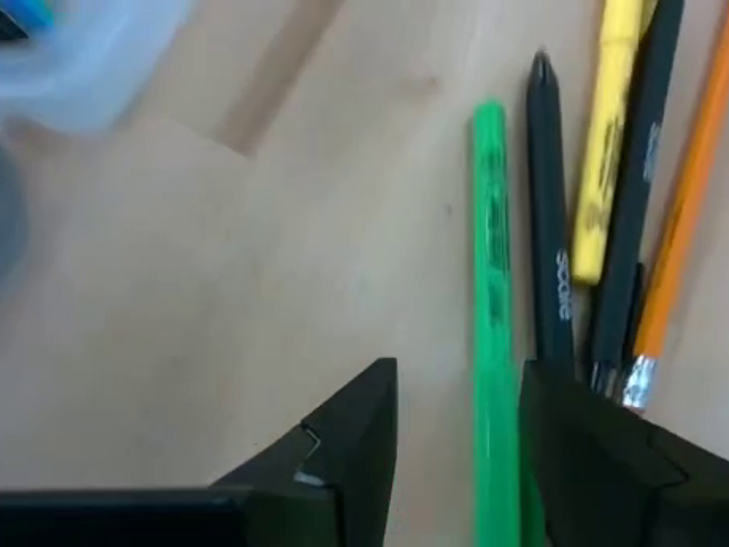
(1) How far to the side of the end effector does the green pen seen at 489,320 lie (inches)?
Solution: 0.4in right, more or less.
(2) How far does the yellow pen seen at 609,145 sit to either side of the jaws (inches)?
Solution: Maybe 1.9in right.
(3) Determine the axial distance between the fingertips and the yellow pen seen at 609,145. [inches]
Solution: Still 2.4in.
(4) In this wrist-cam shot, should you move up or down to point straight at the yellow pen seen at 609,145?
Solution: Camera frame says up.
(5) For a straight-on approach to the orange pencil seen at 688,191, what lateral and vertical repositioning does the gripper need first (inches)?
Solution: Adjust 3.0in right and 1.2in up.
(6) How far is the green pen seen at 489,320 beyond where the jaws currently end, along the gripper axis (inches)?
Solution: I'd say 1.2in.
